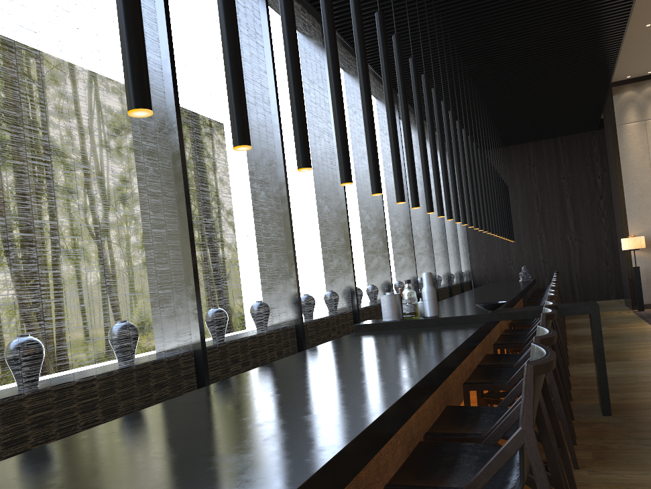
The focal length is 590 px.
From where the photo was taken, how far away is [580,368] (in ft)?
18.9

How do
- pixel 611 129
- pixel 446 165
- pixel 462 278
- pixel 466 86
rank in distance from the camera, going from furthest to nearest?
pixel 462 278
pixel 611 129
pixel 466 86
pixel 446 165

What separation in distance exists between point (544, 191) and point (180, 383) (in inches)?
493

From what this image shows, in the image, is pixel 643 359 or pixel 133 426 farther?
pixel 643 359

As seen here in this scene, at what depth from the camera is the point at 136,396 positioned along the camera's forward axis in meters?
3.09

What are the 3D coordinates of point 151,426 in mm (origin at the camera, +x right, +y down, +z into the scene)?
(-577, 604, 1939)

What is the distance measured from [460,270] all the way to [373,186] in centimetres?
1041

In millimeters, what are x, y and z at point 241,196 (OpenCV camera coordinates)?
(-627, -357, 4438)

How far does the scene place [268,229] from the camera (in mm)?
5116

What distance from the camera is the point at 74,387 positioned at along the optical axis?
273 centimetres

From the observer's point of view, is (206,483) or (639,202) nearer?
(206,483)

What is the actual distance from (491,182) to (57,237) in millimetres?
8445

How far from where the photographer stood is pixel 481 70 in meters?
8.76

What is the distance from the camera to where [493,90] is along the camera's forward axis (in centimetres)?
987

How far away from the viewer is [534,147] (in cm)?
1432

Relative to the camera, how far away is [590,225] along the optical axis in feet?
45.3

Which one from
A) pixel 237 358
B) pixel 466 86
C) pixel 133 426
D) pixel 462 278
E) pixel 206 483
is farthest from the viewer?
pixel 462 278

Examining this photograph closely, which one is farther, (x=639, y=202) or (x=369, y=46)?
(x=639, y=202)

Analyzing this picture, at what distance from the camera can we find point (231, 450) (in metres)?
1.53

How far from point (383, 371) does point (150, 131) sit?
2.20 meters

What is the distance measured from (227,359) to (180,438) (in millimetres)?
2265

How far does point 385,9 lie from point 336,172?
181 cm

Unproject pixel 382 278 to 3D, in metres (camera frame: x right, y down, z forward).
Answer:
(0.73, 0.43, 7.63)
